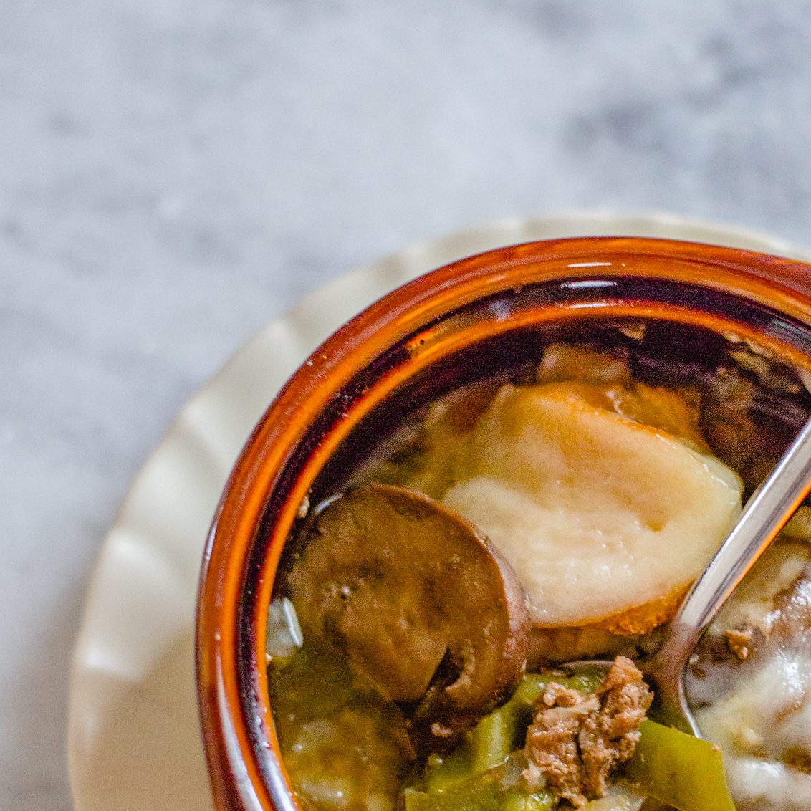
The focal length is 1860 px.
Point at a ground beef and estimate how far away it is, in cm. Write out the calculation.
Pixel: (587, 732)
Opposite edges: (546, 781), (638, 671)
Size in pixels = sqrt((638 - 546)^2 + (781 - 671)^2) = 143 px
Real size ≈ 2.1 cm
Distance = focal length * real size / size in pixels = 1860 * 2.1 / 143 = 27.3 cm
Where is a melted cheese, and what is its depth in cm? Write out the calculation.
Pixel: (592, 504)
Opposite edges: (469, 448), (711, 555)
Size in pixels = sqrt((711 - 469)^2 + (555 - 448)^2) = 265 px
Real size ≈ 4.0 cm
Distance = focal length * real size / size in pixels = 1860 * 4.0 / 265 = 28.1 cm
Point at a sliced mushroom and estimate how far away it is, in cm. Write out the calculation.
Pixel: (415, 605)
Opposite edges: (331, 505), (498, 702)
Size in pixels = sqrt((498 - 331)^2 + (702 - 505)^2) = 258 px
Real size ≈ 3.8 cm
Distance = focal length * real size / size in pixels = 1860 * 3.8 / 258 = 27.4 cm
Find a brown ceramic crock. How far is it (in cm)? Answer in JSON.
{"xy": [469, 349], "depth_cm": 27.3}
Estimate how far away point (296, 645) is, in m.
0.277
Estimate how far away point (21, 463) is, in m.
0.356
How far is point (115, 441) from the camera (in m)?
0.358
